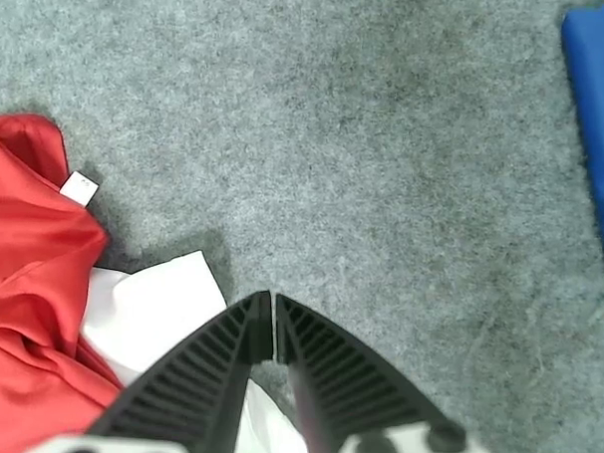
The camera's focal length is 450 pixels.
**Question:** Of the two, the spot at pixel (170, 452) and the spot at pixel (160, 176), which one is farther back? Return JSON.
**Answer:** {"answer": "spot at pixel (160, 176)"}

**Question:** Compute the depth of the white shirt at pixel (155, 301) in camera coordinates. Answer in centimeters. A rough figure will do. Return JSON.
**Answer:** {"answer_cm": 22}

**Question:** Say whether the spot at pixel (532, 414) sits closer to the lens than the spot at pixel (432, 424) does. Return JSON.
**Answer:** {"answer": false}

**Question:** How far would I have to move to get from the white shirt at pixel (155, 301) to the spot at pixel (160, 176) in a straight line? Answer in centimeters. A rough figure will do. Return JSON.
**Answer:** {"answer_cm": 7}

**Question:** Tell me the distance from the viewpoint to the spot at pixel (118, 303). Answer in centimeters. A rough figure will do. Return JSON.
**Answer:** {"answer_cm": 22}

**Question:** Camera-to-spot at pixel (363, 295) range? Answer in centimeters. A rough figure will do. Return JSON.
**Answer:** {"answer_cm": 24}

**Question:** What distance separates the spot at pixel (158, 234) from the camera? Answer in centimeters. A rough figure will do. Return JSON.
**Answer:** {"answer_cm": 25}

